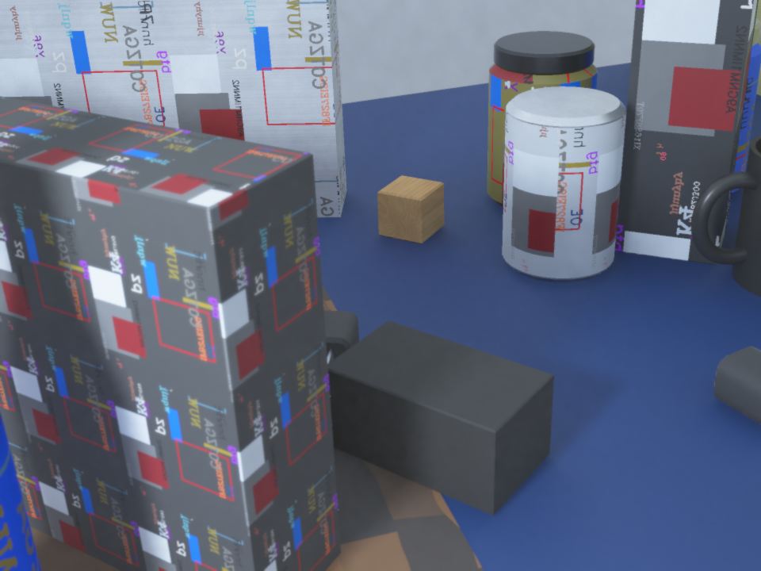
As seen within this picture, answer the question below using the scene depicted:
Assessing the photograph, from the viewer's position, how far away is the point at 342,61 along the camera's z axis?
3103mm

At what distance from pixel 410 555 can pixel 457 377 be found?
0.084 m

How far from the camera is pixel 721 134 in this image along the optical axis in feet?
1.990

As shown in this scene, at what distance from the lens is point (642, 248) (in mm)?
660

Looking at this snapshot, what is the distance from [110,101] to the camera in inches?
27.70

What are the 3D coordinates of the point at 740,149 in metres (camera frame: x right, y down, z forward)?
(0.267, -0.101, 0.724)

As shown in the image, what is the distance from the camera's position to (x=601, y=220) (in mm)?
613

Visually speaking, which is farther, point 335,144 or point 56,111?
point 335,144

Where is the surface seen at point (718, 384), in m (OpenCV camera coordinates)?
(0.172, 0.050, 0.498)

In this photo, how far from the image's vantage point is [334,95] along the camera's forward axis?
27.61 inches

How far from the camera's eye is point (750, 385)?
481mm

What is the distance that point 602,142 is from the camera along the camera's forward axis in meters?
0.587

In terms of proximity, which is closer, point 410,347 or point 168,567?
point 168,567

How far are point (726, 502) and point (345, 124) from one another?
1.933 ft

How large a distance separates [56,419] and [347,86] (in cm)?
284.0

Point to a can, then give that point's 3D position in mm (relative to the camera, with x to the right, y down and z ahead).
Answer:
(562,182), at (111, -63, 596)

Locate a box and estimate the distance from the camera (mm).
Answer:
(441,414), 427 mm

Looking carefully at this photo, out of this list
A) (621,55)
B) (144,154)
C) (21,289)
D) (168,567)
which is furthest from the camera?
(621,55)

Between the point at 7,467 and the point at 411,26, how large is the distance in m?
2.913
